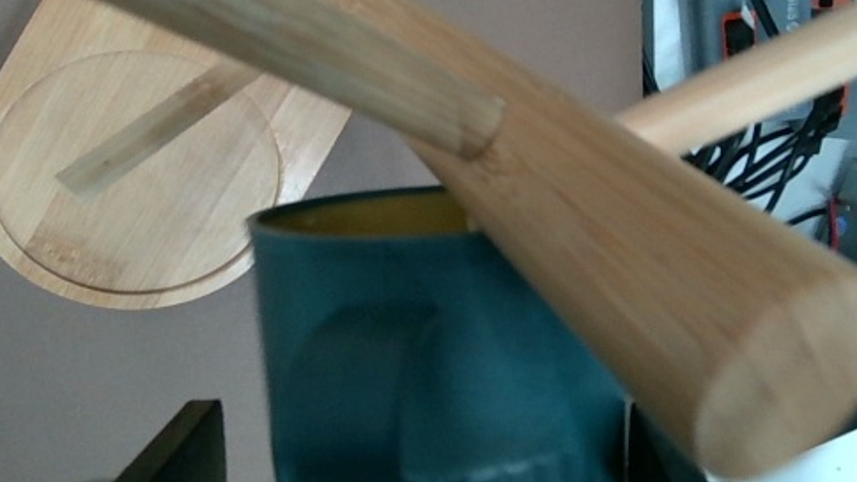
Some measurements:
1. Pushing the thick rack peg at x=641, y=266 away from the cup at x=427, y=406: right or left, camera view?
right
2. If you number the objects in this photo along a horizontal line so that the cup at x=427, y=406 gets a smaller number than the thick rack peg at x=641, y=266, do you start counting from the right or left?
left
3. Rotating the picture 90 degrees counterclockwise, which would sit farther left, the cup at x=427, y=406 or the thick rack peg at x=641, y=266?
the thick rack peg
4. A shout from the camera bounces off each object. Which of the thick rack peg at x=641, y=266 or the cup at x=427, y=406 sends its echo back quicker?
the thick rack peg
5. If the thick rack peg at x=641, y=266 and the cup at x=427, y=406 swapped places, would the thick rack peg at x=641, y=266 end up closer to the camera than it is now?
no
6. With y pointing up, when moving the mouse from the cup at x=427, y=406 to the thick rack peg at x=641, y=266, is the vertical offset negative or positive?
positive
